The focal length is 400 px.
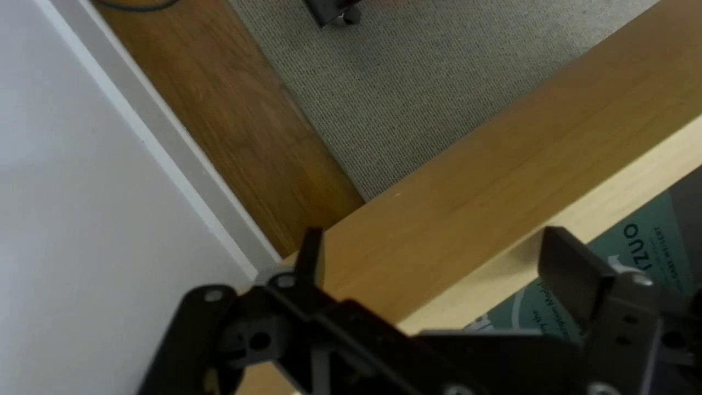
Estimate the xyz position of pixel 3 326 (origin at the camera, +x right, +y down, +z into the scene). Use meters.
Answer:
(-0.276, 0.101, 0.318)

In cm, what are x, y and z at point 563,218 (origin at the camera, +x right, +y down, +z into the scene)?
(8.3, 0.8, 16.0)

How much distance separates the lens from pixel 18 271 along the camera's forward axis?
35.3cm

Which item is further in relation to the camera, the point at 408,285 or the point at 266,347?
the point at 408,285

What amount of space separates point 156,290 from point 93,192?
0.144 meters

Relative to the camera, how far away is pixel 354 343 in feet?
0.274

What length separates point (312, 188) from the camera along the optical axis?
2.876 feet

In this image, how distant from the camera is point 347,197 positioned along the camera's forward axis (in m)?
0.888

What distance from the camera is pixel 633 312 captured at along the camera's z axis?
0.094 m

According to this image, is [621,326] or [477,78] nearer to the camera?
[621,326]

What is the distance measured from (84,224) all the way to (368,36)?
0.625 m

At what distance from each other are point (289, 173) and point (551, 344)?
2.626 feet

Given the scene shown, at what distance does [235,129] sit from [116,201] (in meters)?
0.360

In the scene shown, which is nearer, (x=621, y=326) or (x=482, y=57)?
(x=621, y=326)

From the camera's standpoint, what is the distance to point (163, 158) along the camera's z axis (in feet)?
2.260

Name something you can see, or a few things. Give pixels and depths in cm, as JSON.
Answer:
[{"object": "white wall", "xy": [109, 219], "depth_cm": 49.2}, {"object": "teal printed sheet", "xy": [646, 247], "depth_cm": 35.8}]

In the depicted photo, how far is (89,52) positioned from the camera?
659 mm

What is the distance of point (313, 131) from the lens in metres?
0.859
